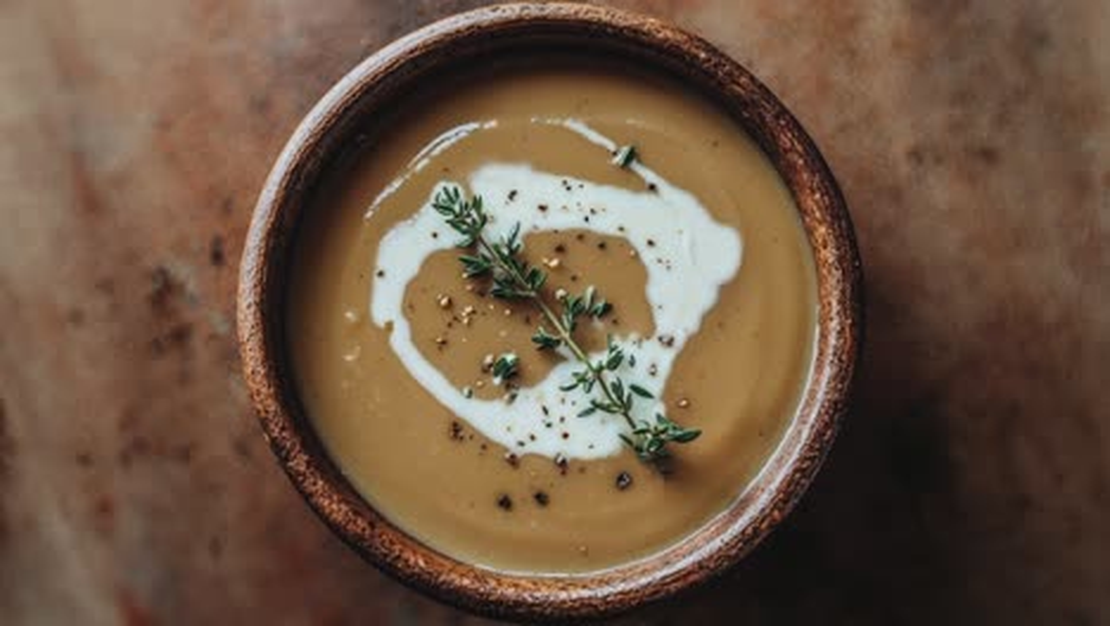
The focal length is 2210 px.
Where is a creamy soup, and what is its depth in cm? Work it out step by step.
Location: (477, 349)
Opposite edges: (307, 411), (795, 216)
Size in pixels = sqrt((795 - 307)^2 + (411 - 216)^2) = 526 px
True size: about 10.5 cm
Depth = focal length * true size / size in pixels = 2210 * 10.5 / 526 = 44.1 cm
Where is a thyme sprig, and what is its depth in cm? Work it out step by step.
Location: (558, 323)
Opposite edges: (439, 190), (667, 454)
Size in pixels = sqrt((667 - 439)^2 + (454 - 190)^2) = 349 px
True size: about 6.8 cm
Depth = focal length * true size / size in pixels = 2210 * 6.8 / 349 = 43.1 cm
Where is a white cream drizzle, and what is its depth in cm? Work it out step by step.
Location: (615, 214)
Opposite edges: (378, 323), (738, 247)
Size in pixels = sqrt((738 - 378)^2 + (323 - 247)^2) = 368 px
True size: about 7.3 cm
Depth = focal length * true size / size in pixels = 2210 * 7.3 / 368 = 43.8 cm
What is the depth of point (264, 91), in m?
0.488
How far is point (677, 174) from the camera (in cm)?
44.2
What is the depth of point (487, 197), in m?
0.440
